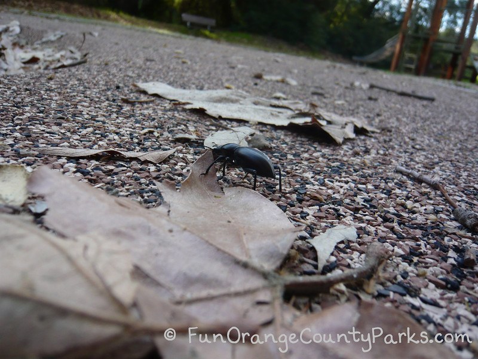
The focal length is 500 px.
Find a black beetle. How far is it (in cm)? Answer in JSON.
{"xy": [245, 161], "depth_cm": 19.6}
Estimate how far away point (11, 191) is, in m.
0.148
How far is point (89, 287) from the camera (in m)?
0.105
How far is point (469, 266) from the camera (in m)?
0.164
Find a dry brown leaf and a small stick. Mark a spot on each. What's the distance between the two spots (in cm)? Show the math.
Dry brown leaf: at (156, 250), depth: about 12.7 cm
Small stick: at (346, 276), depth: about 13.7 cm
Difference across the image: about 5.1 cm
Depth difference = 13.7 - 12.7 = 1.0 cm
Distance = sqrt(difference across the image^2 + depth difference^2) = sqrt(5.1^2 + 1.0^2) = 5.2 cm
